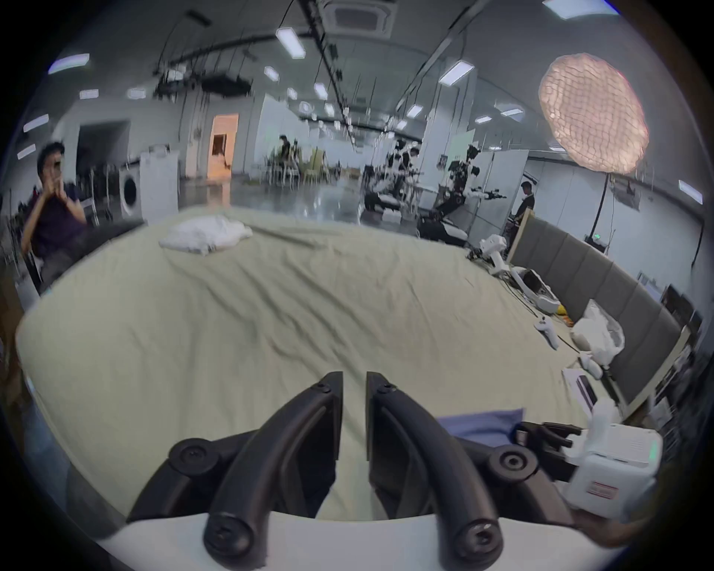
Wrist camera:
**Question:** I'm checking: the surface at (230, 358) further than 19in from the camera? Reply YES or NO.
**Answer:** NO

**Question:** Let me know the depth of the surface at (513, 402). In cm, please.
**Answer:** 26.8

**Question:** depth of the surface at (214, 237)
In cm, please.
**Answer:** 50.2

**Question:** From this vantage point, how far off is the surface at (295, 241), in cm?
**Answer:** 63.8

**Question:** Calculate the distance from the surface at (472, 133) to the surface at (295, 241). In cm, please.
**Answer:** 383.4

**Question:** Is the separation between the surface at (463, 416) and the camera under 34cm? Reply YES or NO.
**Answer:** YES

